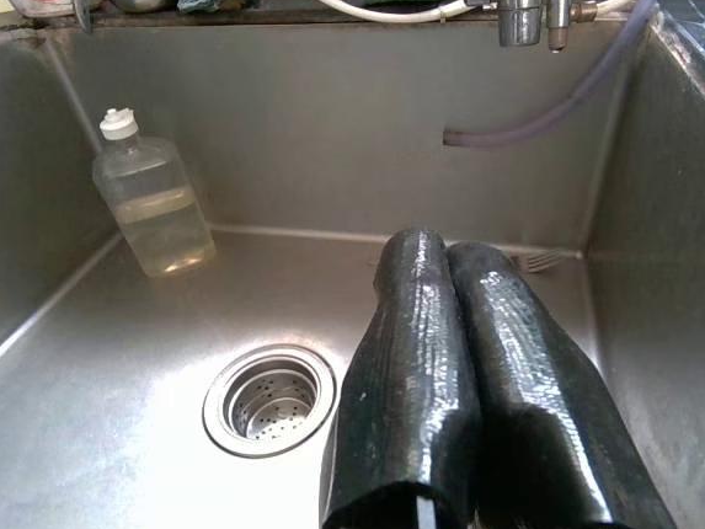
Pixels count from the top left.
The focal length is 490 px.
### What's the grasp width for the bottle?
8.0 cm

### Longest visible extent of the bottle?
16.8 cm

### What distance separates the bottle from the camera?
46.8 cm

